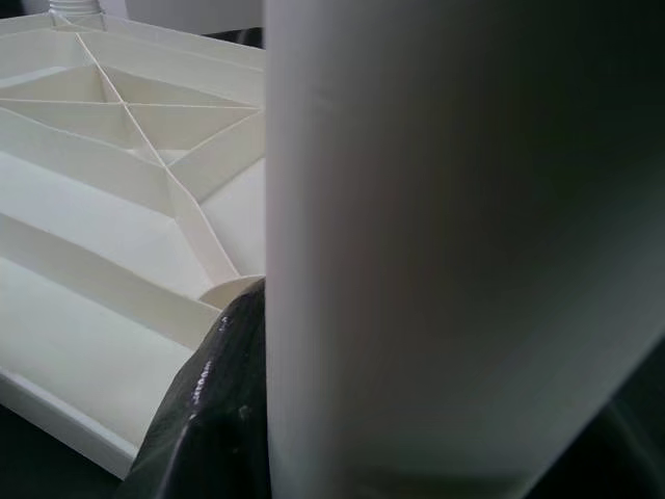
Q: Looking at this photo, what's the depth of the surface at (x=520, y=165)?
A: It's 1.8 in away.
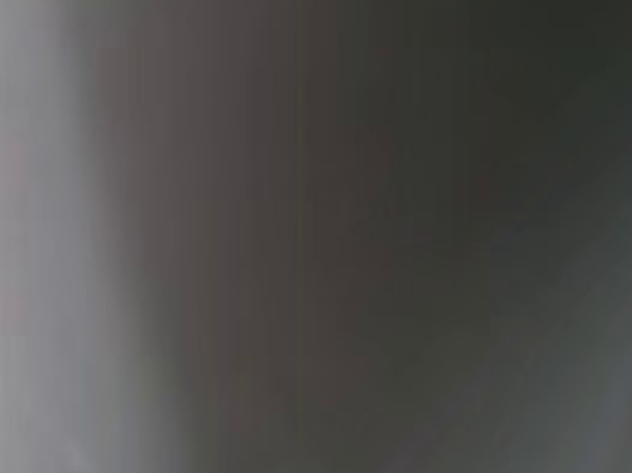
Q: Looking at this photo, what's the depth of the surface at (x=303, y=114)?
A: It's 2.0 in away.
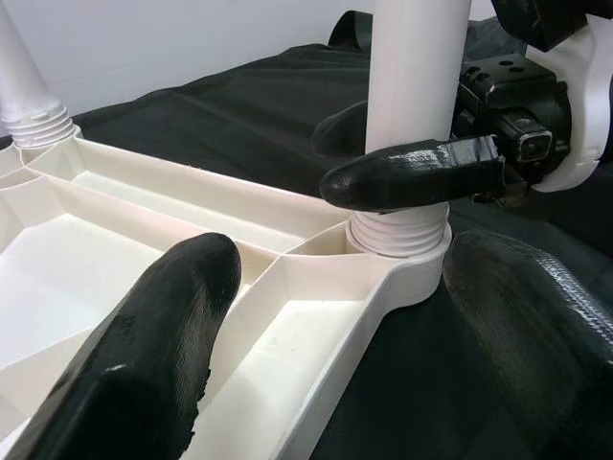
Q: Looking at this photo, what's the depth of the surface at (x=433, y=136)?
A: It's 6.3 in away.
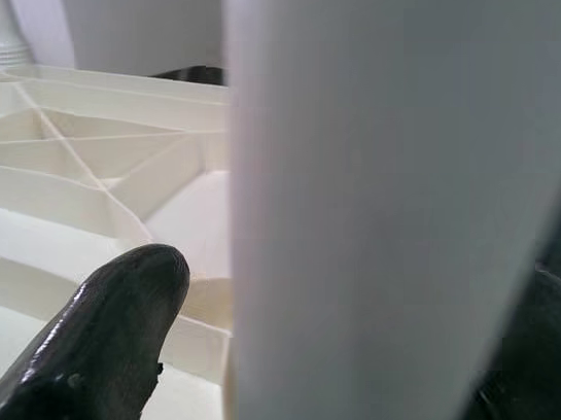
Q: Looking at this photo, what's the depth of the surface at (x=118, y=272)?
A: It's 2.9 in away.
